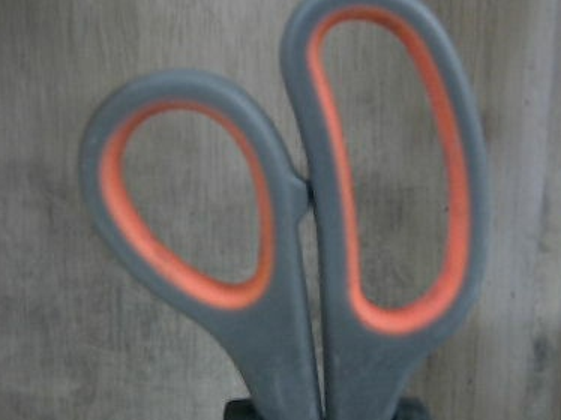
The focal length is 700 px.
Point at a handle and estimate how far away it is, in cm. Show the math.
Location: (375, 344)
Edges: (319, 244), (488, 223)
Apparent size = sqrt((488 - 319)**2 + (244 - 223)**2) = 170 px
True size ~ 3.7 cm
Depth = focal length * true size / apparent size = 700 * 3.7 / 170 = 15.2 cm
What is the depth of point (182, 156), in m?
0.200
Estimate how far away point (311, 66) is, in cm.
13.8
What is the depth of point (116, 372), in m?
0.210
